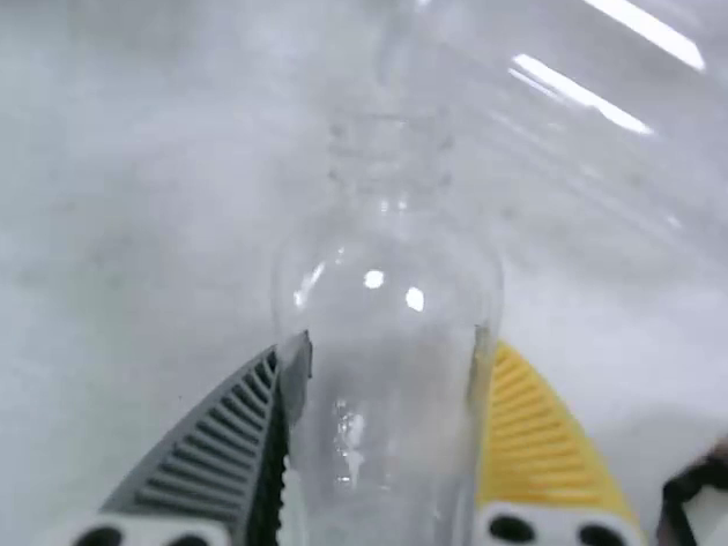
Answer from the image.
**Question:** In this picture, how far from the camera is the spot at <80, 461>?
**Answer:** 18.8 cm

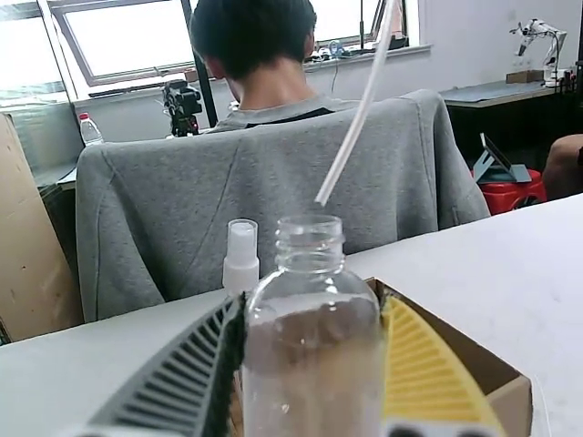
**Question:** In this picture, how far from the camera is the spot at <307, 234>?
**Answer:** 11.6 cm

